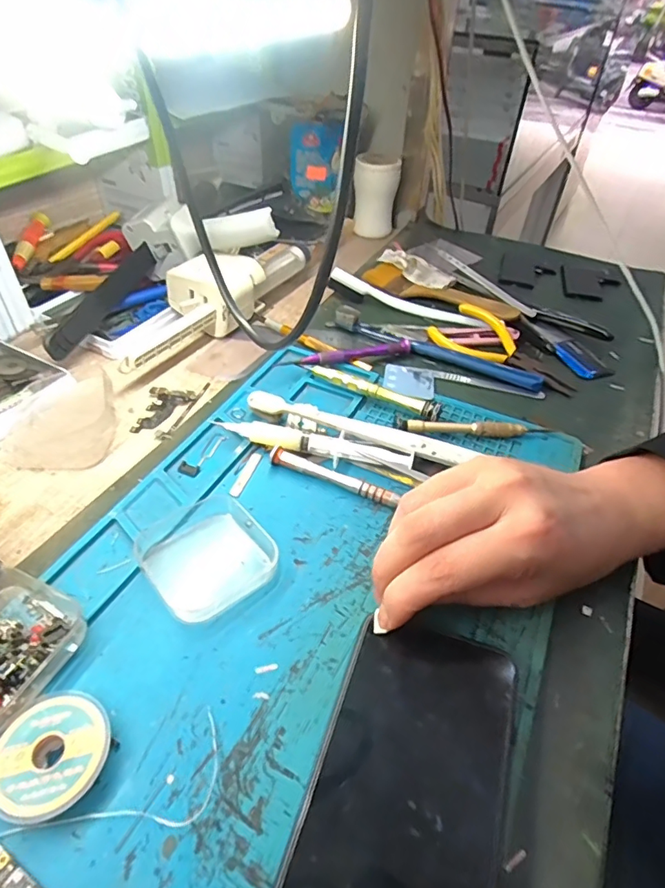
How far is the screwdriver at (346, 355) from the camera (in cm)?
41.6
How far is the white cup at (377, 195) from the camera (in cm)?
60.7
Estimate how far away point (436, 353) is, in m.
0.425
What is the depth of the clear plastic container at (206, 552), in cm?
27.8
